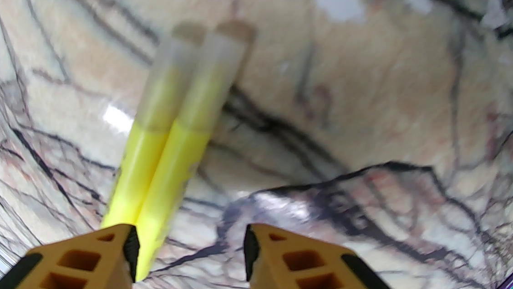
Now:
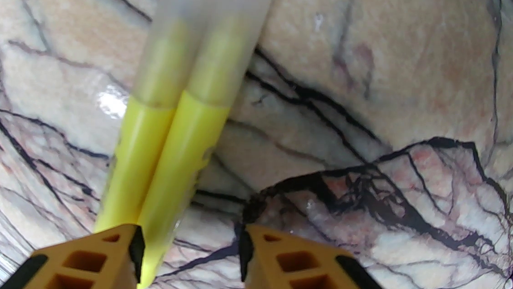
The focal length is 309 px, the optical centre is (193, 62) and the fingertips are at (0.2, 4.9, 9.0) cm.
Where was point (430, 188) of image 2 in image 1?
[388, 205]
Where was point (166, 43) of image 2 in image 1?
[162, 83]
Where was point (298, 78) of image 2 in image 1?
[266, 111]
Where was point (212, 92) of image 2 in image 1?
[196, 122]
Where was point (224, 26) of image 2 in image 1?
[206, 72]
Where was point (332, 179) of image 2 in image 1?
[296, 193]
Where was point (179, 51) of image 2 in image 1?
[171, 89]
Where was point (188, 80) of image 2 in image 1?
[178, 111]
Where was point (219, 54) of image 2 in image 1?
[202, 93]
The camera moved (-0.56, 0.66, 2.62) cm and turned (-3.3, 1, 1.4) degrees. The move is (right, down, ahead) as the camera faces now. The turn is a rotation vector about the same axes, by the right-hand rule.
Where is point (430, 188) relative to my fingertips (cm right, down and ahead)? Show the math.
Match in image 1: (388, 205)
Lens distortion: too large to triangulate
Depth by eye ≈ 8.4 cm
Right of the camera ≈ 9.5 cm
Down from the camera ≈ 5.0 cm
From the fingertips = (right, down, depth) - fingertips = (9.5, 5.0, 8.4) - (0.2, 4.9, 9.0) = (9.3, 0.1, -0.6) cm
Between the fingers? no
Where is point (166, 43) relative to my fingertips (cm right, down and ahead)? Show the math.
Match in image 1: (162, 83)
Lens distortion: small
Without the rotation = (162, 83) rotated by (3.3, -1, -1.4) degrees = (157, 66)
Parallax in y = 66 - 43 = 23 px
Pixels from centre = 66 - 62 = 4 px
Depth = (focal length · move down - pixels from centre · move ahead) / parallax = (309 · 0.66 - 4 · 2.62) / 23 = (203.94 - 10.48) / 23 = 193.46 / 23 = 8.4 cm
Right of the camera = (x - centre x) · depth / focal length = (166 - 193) · 8.4 / 309 = -0.7 cm
Down from the camera = (y - centre y) · depth / focal length = (43 - 62) · 8.4 / 309 = -0.5 cm
From the fingertips = (right, down, depth) - fingertips = (-0.7, -0.5, 8.4) - (0.2, 4.9, 9.0) = (-0.9, -5.4, -0.6) cm
Between the fingers? no
